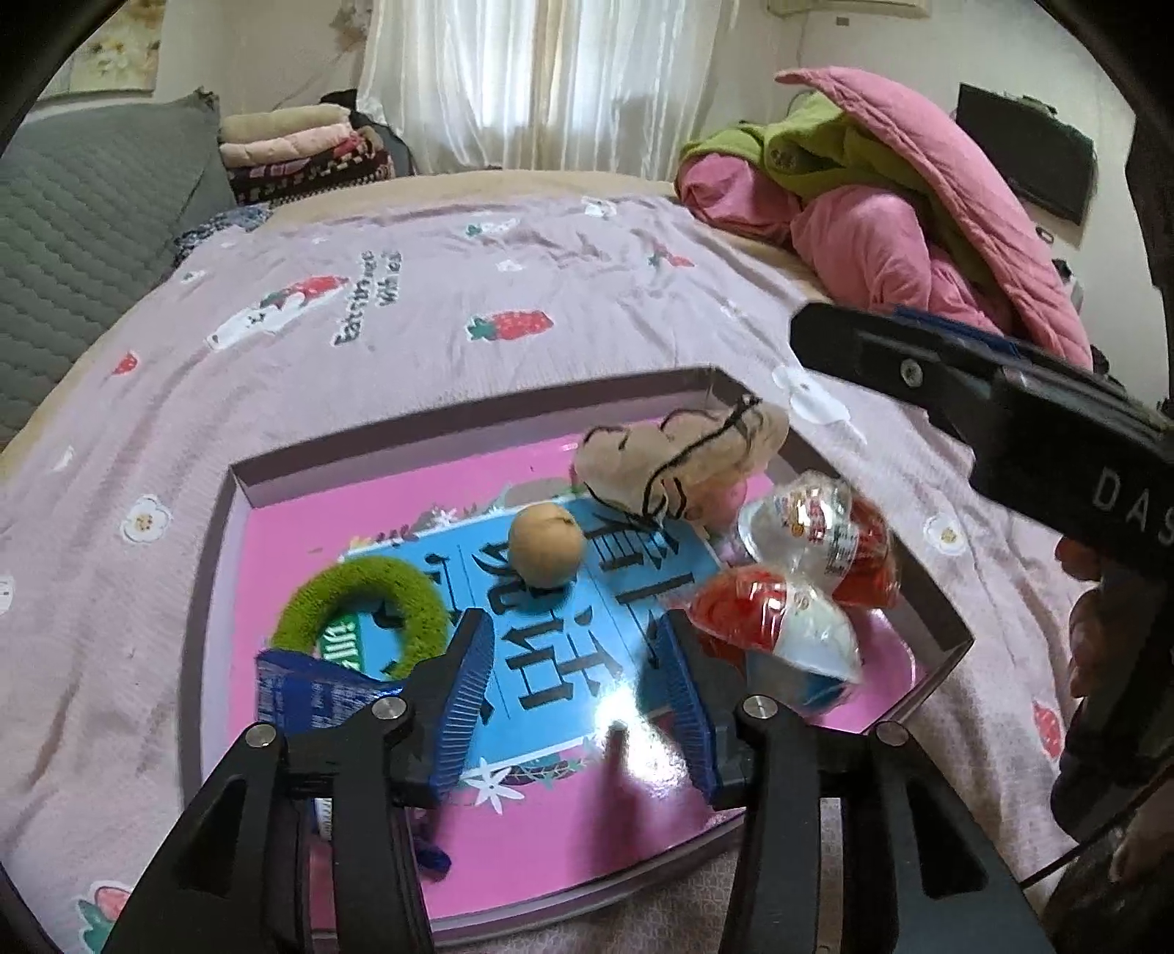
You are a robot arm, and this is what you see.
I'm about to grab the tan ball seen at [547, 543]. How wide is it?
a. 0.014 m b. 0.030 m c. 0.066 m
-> b. 0.030 m
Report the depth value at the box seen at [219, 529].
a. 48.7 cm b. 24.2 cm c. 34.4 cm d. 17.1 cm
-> d. 17.1 cm
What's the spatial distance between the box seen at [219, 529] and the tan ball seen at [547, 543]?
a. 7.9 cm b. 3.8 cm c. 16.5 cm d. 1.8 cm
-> c. 16.5 cm
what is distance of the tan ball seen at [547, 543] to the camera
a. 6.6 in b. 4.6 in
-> a. 6.6 in
